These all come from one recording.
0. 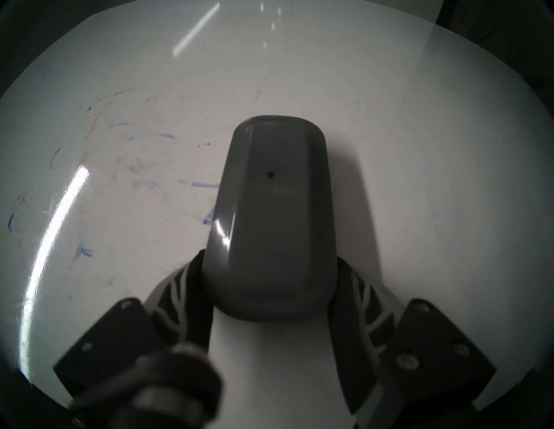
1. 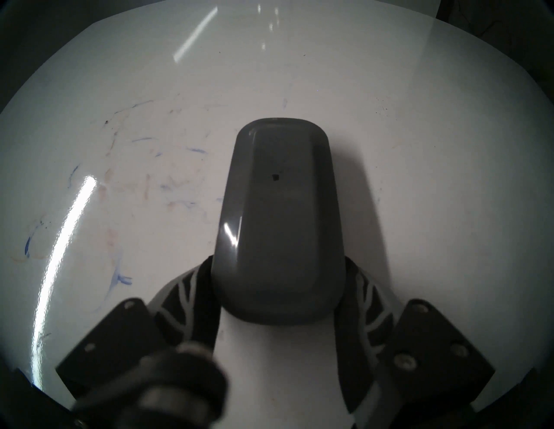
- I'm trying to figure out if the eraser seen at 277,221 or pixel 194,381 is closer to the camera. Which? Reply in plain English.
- Of the two, the eraser seen at 277,221 and pixel 194,381, the one nearest the camera is pixel 194,381.
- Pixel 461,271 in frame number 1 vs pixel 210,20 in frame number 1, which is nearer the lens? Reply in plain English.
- Comparing how far pixel 461,271 in frame number 1 and pixel 210,20 in frame number 1 are from the camera, the nearer is pixel 461,271 in frame number 1.
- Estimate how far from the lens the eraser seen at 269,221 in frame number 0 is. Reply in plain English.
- Seen from the camera, the eraser seen at 269,221 in frame number 0 lies at a depth of 97 millimeters.
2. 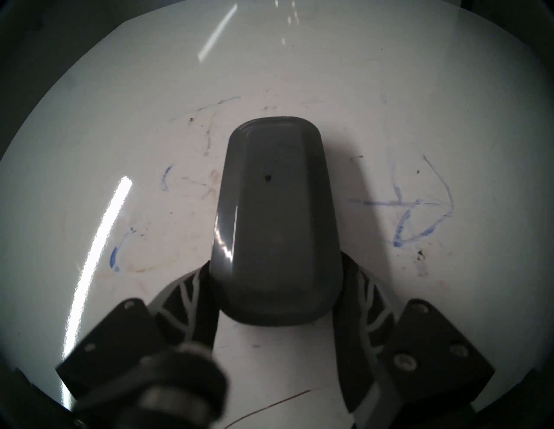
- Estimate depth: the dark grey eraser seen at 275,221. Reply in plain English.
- From where the picture was taken, the dark grey eraser seen at 275,221 is about 95 millimeters away.
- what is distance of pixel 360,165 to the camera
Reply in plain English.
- Along the camera's viewing axis, pixel 360,165 is 143 millimeters out.
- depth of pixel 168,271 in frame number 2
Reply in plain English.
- Pixel 168,271 in frame number 2 appears at a camera distance of 123 millimeters.
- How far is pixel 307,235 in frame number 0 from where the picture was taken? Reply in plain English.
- The range from the camera to pixel 307,235 in frame number 0 is 94 millimeters.
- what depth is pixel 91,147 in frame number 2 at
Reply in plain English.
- In camera coordinates, pixel 91,147 in frame number 2 has a depth of 193 millimeters.
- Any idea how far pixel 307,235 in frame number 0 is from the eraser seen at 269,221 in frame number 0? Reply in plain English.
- The Euclidean distance from pixel 307,235 in frame number 0 to the eraser seen at 269,221 in frame number 0 measures 18 millimeters.
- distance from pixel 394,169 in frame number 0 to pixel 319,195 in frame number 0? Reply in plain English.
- Pixel 319,195 in frame number 0 lies at a distance from pixel 394,169 in frame number 0 of about 83 millimeters.
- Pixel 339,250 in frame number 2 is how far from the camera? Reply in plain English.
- From where the picture was taken, pixel 339,250 in frame number 2 is about 97 millimeters away.
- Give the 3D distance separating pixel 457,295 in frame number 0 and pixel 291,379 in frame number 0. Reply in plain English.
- Pixel 457,295 in frame number 0 and pixel 291,379 in frame number 0 sit about 108 millimeters from each other.
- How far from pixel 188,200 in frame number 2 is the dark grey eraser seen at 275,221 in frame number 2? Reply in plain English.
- The actual distance between the dark grey eraser seen at 275,221 in frame number 2 and pixel 188,200 in frame number 2 is close to 80 millimeters.
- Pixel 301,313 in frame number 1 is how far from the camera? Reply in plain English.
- Relative to the camera, pixel 301,313 in frame number 1 sits at a depth of 82 millimeters.
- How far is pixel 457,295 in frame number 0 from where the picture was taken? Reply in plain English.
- The estimated depth of pixel 457,295 in frame number 0 from the camera is 110 millimeters.
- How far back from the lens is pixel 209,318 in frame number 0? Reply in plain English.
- Relative to the camera, pixel 209,318 in frame number 0 sits at a depth of 88 millimeters.
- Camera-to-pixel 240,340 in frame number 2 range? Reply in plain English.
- The depth of pixel 240,340 in frame number 2 is 102 millimeters.
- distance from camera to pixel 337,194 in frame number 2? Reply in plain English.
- The camera's distance to pixel 337,194 in frame number 2 comes out to 134 millimeters.
